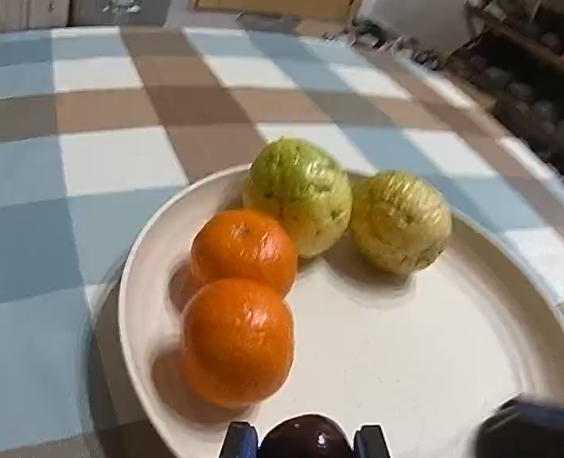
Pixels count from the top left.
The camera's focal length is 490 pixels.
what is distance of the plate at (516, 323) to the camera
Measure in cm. 25.5
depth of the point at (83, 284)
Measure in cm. 22.0
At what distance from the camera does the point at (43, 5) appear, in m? 1.579
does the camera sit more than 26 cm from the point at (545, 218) Yes.
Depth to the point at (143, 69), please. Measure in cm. 42.5
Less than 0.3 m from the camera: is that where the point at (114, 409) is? Yes.
